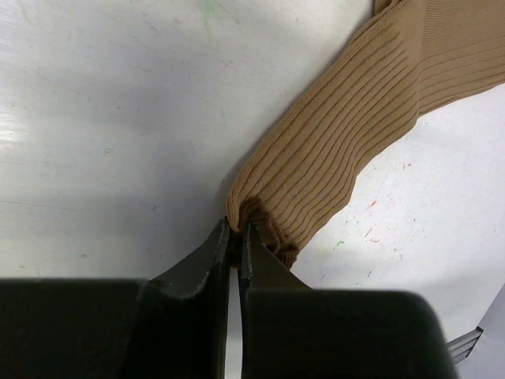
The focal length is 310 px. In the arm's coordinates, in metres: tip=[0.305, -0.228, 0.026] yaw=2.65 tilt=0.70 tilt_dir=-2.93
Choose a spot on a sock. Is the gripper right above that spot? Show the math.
Sock: pixel (424, 54)
Where the gripper would land: (222, 213)
Offset right in the picture: about 0.137 m
Offset up in the picture: about 0.076 m
Picture right, in the arm's axes = (cos(yaw), sin(yaw)) = (cos(2.65), sin(2.65)) = (-0.882, 0.472)
Picture up, in the arm's axes = (-sin(yaw), cos(yaw)) = (-0.472, -0.882)
Move = offset right * picture right + offset up * picture up = 0.137 * (-0.882, 0.472) + 0.076 * (-0.472, -0.882) = (-0.157, -0.002) m
New position = tip + move = (0.305, -0.228) + (-0.157, -0.002) = (0.148, -0.230) m
Length of the move = sqrt((-0.157)^2 + (-0.002)^2) = 0.157 m
Lined up (within 0.02 m)? 0.157 >= 0.02, so no
